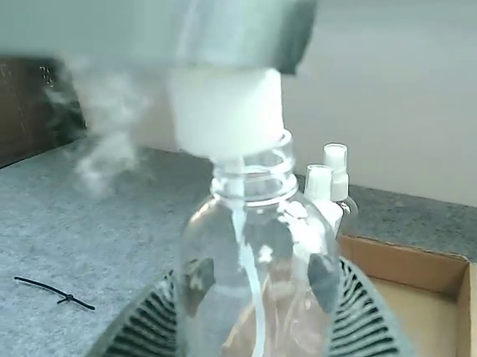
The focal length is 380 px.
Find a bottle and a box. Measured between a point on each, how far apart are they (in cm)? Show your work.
Bottle: at (257, 308), depth: about 9.4 cm
Box: at (428, 288), depth: about 33.4 cm
Difference across the image: about 15.0 cm
Depth difference = 33.4 - 9.4 = 24.0 cm
Total distance = sqrt(difference across the image^2 + depth difference^2) = sqrt(15.0^2 + 24.0^2) = 28.3 cm
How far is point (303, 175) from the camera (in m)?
0.555
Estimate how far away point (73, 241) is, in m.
0.440
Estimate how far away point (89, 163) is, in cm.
63.5
